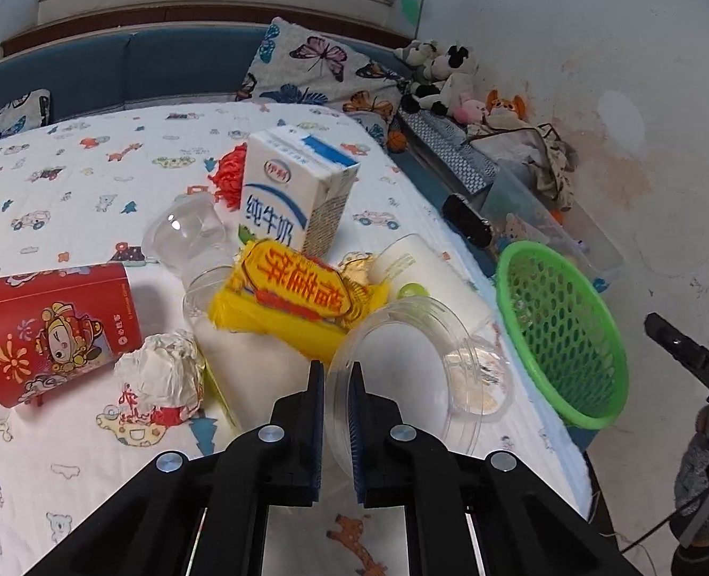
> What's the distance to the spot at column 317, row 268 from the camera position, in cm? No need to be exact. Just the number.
18
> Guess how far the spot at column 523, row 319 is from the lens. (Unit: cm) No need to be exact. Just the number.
50
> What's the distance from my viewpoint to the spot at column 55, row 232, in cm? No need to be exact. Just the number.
20
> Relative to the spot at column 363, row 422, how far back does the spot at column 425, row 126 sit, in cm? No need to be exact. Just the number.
106
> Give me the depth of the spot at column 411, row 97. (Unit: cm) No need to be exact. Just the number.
115
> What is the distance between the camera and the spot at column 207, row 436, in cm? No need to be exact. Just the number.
16
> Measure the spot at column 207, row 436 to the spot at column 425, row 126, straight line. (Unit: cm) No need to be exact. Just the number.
126
